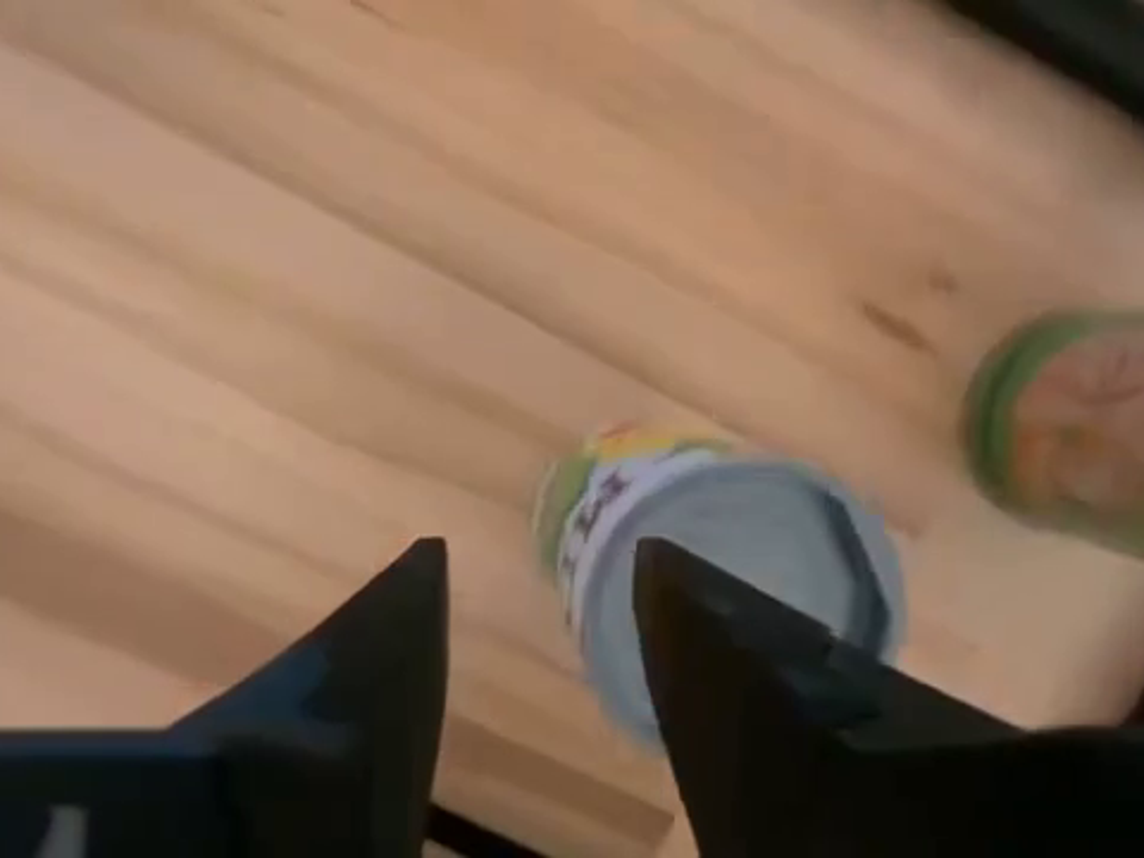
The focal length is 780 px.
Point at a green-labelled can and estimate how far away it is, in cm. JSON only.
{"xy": [1104, 442], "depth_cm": 19.3}
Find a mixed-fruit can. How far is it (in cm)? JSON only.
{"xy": [766, 530], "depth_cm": 14.8}
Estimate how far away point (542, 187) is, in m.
0.217
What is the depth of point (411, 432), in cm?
22.4
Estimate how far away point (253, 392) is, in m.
0.221
